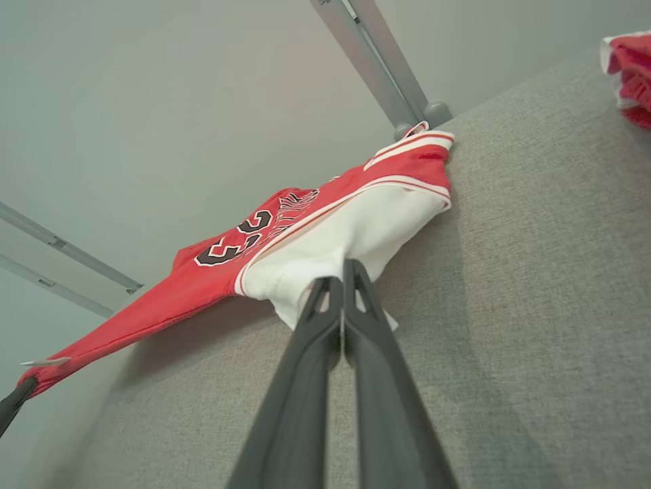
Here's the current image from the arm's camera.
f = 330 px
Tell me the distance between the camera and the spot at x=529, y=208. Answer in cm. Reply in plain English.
The camera is 17.7 centimetres from the spot at x=529, y=208.

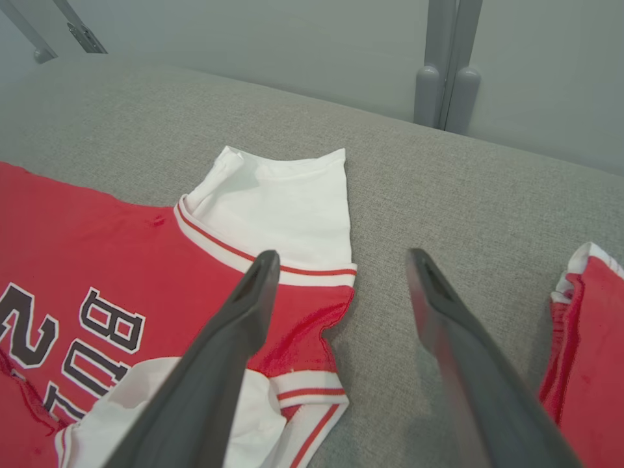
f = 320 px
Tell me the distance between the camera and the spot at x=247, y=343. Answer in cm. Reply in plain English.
The camera is 8.0 centimetres from the spot at x=247, y=343.

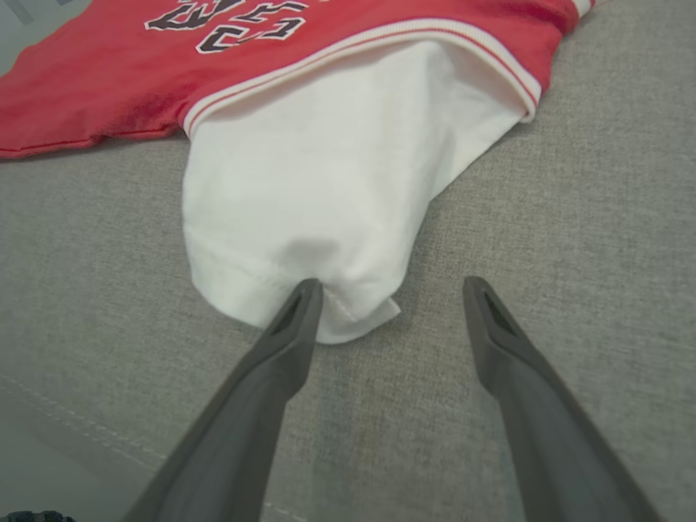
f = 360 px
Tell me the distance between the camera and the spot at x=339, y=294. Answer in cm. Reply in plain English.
The camera is 10.6 centimetres from the spot at x=339, y=294.

